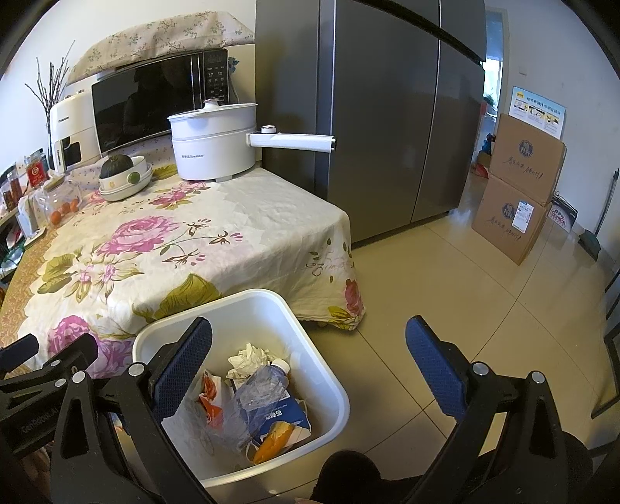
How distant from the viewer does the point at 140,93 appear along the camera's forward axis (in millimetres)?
448

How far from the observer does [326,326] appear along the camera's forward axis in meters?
0.578

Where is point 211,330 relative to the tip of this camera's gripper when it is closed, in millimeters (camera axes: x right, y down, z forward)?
(-49, 1, -24)

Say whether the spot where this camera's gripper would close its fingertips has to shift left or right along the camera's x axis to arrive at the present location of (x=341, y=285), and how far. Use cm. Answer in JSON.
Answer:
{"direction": "right", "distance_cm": 5.6}

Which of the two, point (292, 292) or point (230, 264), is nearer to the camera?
point (230, 264)

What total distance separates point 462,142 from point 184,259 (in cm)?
108.8

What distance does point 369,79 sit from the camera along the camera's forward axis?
0.464 meters

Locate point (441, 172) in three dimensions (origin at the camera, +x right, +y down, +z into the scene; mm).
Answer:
(534, -328, 826)

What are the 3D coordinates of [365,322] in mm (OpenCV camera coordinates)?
(144, 179, 589)

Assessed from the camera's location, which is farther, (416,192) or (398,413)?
(416,192)

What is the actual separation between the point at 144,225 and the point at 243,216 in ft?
0.676

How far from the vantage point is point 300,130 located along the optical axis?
2.078ft

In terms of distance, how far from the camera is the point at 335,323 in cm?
47.1

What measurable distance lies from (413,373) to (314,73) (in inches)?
30.30

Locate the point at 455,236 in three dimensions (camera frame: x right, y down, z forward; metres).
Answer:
(0.647, -0.075, 0.923)

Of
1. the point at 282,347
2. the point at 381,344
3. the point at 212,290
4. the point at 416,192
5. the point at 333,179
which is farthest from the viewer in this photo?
the point at 416,192

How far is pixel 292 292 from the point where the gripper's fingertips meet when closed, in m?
0.284

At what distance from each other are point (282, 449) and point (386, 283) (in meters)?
0.552

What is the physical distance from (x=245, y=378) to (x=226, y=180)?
17.35 inches

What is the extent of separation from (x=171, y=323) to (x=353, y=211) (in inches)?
22.62

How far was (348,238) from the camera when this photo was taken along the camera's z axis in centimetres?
41.5

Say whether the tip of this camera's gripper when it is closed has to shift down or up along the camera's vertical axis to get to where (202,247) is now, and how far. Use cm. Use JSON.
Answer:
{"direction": "up", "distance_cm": 4.5}

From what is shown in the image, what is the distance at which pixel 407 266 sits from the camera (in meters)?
0.762

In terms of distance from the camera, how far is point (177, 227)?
0.367 m

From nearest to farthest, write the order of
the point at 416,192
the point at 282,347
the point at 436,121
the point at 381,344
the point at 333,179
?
the point at 282,347 → the point at 381,344 → the point at 333,179 → the point at 436,121 → the point at 416,192

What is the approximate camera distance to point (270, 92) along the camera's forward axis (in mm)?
735

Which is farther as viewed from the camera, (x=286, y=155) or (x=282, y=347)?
(x=286, y=155)
